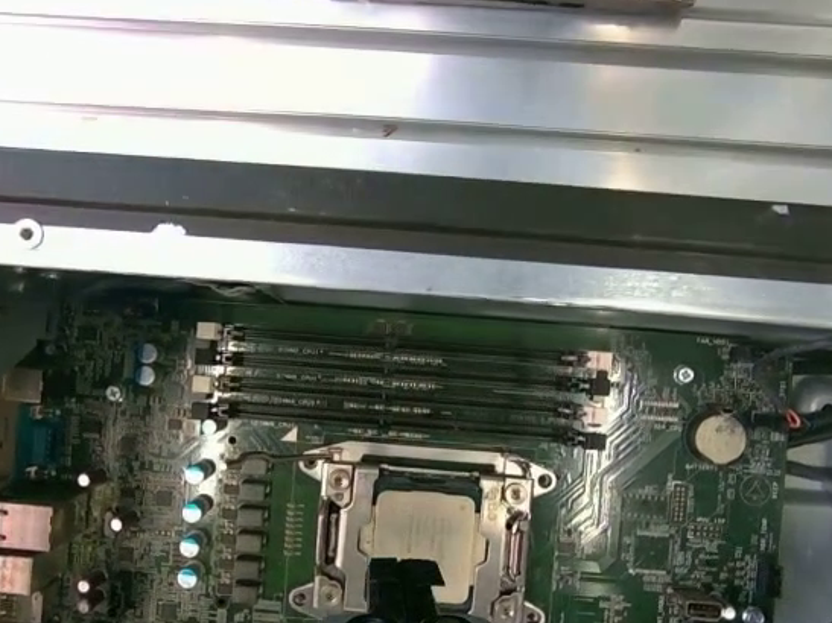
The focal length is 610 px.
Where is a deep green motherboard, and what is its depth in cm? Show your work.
Location: (210, 445)
Opposite edges: (51, 504), (781, 486)
Span in pixels = √((781 − 51)² + (504 − 486)²) = 730 px
Real span ≈ 28.7 cm
Depth = focal length × real span / span in pixels = 610 × 28.7 / 730 = 24.0 cm
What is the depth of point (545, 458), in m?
0.244
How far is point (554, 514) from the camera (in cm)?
24.4
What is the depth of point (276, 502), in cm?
24.7
